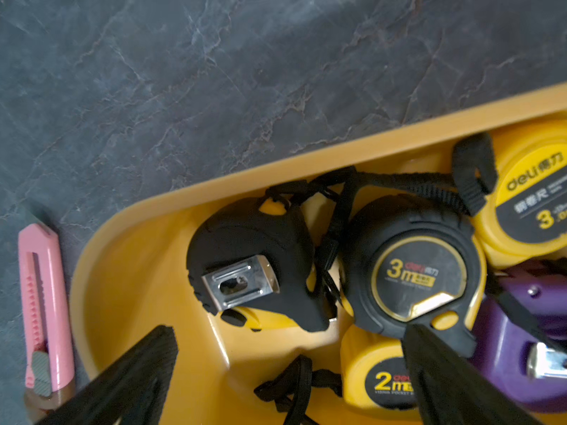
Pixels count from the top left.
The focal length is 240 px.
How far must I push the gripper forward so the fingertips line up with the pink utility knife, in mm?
46 mm

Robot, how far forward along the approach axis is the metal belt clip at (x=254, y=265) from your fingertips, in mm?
19 mm

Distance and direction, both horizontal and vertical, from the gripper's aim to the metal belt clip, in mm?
left 13 mm, then up 21 mm

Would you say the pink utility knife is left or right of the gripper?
left

